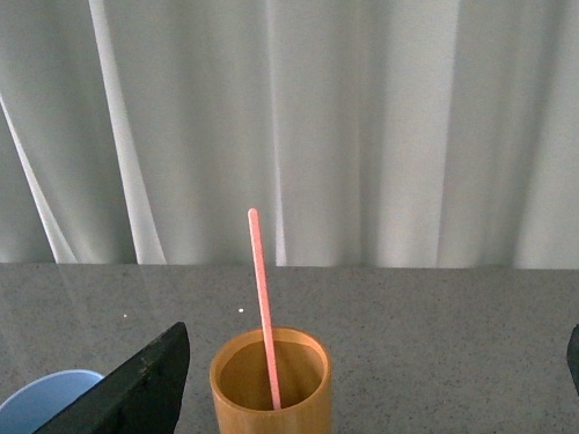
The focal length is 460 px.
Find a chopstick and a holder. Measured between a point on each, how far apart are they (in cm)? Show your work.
Chopstick: pixel (264, 302), depth ~ 33.2 cm
Holder: pixel (271, 428), depth ~ 28.1 cm
Difference in the image plane ~ 7.1 cm
Depth difference = 33.2 - 28.1 = 5.1 cm
Total distance = sqrt(difference in the image plane**2 + depth difference**2) = sqrt(7.1**2 + 5.1**2) = 8.7 cm
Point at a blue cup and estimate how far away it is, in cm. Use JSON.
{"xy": [30, 406], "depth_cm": 32.9}
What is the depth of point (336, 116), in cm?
54.6
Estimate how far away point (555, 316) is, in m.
0.55
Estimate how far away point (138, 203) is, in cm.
59.8
